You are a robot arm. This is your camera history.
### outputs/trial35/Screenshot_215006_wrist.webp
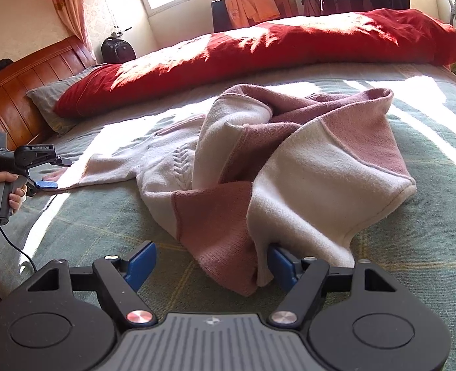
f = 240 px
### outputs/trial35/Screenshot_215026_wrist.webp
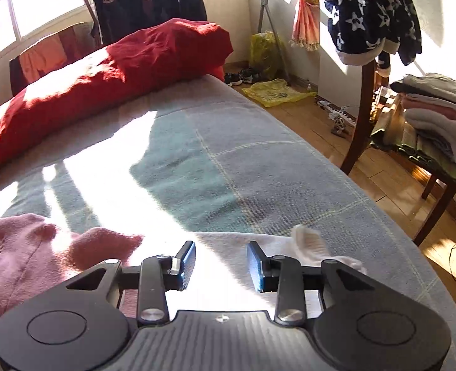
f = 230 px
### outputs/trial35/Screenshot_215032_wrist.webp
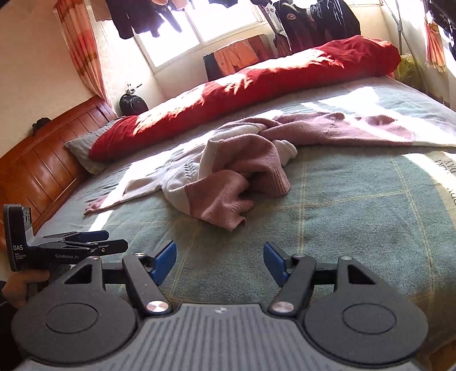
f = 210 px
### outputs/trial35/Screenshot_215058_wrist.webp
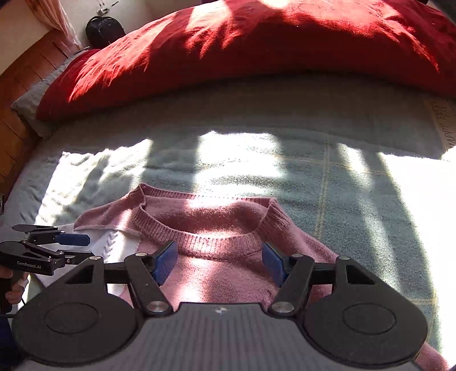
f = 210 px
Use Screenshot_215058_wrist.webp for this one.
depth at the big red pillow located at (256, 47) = 30.8 cm
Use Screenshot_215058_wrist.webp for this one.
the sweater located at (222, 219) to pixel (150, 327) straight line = 19.4 cm
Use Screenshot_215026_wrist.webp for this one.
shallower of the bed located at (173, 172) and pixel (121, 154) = The bed located at (173, 172)
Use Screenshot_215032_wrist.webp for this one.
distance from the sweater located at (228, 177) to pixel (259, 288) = 16.0 cm
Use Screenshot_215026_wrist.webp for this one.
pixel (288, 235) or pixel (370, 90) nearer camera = Pixel (288, 235)
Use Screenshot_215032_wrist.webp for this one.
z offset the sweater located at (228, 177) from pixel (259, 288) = 9.0 cm
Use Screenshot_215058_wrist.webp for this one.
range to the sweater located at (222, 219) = 24.1 cm
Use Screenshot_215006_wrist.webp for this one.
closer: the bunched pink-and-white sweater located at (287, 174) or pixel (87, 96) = The bunched pink-and-white sweater located at (287, 174)
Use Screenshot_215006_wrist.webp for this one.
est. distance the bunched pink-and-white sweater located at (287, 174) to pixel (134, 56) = 216.3 cm
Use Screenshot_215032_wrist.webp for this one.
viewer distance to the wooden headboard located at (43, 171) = 106.4 cm
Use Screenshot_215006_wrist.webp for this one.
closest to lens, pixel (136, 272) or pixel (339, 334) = Pixel (339, 334)
